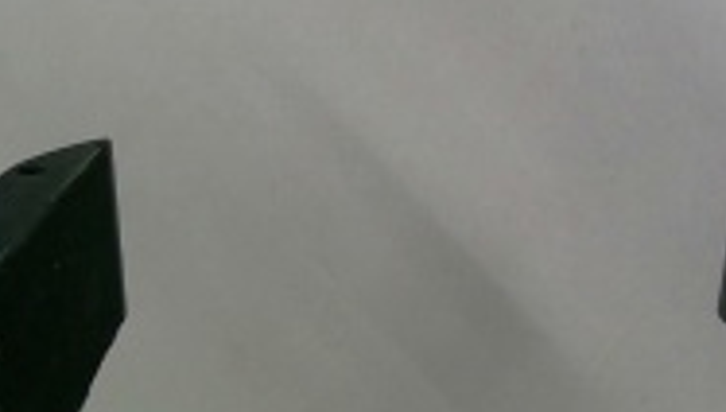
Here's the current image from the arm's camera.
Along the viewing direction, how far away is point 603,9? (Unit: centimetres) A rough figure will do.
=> roughly 17 cm
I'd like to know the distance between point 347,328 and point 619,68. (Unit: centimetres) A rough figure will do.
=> roughly 8 cm
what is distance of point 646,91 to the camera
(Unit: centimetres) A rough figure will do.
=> roughly 17 cm
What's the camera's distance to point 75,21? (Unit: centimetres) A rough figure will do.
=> roughly 18 cm
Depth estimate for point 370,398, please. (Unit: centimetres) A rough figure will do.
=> roughly 17 cm
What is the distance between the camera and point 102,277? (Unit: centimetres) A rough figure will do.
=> roughly 10 cm
